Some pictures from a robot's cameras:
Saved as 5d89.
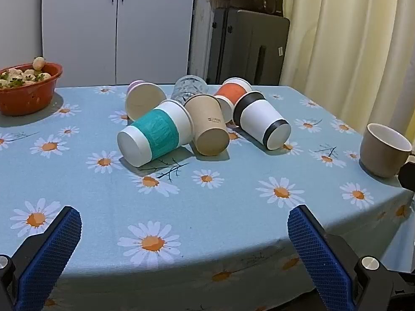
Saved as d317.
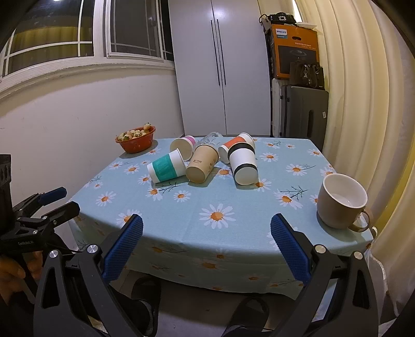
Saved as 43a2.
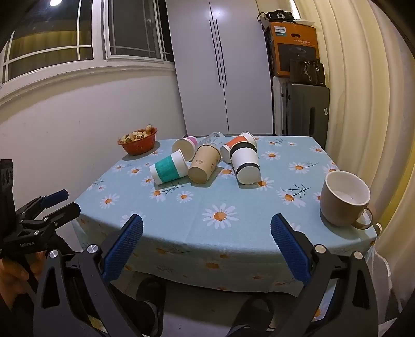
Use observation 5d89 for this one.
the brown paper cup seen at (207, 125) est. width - 0.047 meters.
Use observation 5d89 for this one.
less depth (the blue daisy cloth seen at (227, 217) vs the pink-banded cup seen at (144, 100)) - The blue daisy cloth.
